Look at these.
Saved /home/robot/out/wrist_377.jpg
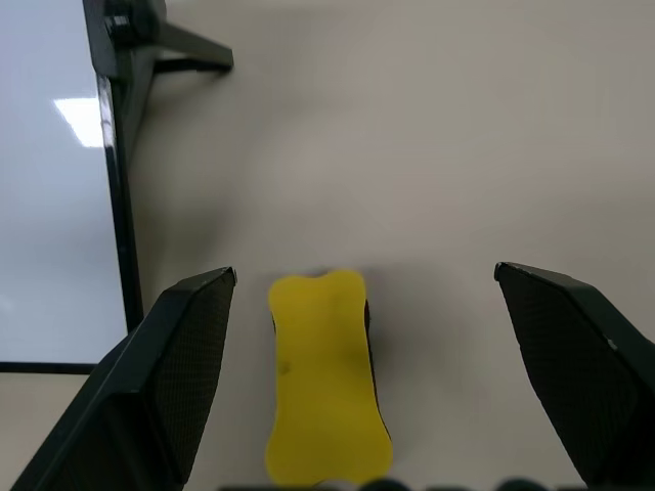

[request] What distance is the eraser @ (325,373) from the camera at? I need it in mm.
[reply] 139 millimeters
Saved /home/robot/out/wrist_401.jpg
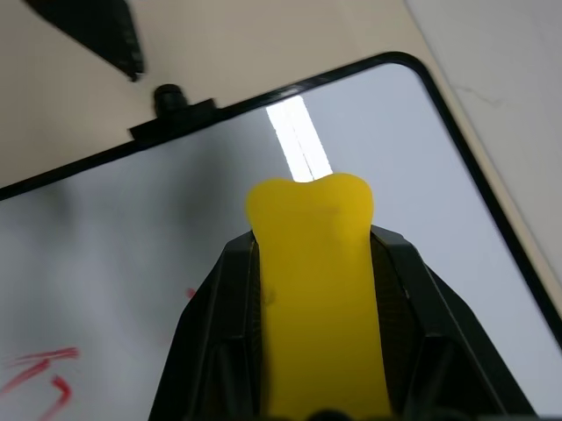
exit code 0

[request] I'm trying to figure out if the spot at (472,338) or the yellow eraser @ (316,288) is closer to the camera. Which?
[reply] the spot at (472,338)
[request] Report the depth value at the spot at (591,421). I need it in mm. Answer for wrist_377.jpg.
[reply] 67 millimeters
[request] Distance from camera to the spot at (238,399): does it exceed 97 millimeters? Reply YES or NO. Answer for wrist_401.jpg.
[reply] NO
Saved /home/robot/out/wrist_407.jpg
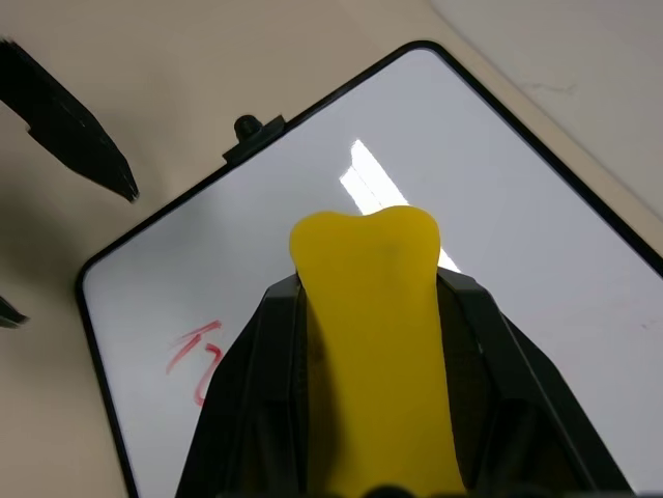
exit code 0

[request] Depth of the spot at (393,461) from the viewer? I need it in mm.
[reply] 78 millimeters
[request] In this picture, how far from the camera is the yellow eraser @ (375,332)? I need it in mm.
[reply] 88 millimeters
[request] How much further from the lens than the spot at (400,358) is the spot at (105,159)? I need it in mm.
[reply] 70 millimeters
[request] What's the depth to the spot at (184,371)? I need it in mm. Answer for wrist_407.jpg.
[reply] 161 millimeters
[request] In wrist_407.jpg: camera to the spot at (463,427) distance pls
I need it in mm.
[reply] 73 millimeters
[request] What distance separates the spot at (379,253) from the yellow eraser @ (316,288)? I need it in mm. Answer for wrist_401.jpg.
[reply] 17 millimeters
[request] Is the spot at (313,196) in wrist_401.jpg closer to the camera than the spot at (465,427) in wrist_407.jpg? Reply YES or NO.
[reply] NO
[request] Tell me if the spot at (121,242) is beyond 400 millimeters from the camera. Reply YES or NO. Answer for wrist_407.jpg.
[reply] NO
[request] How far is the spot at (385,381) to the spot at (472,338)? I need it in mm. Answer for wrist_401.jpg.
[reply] 23 millimeters
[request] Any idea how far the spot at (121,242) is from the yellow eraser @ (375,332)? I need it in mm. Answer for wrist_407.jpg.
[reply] 146 millimeters
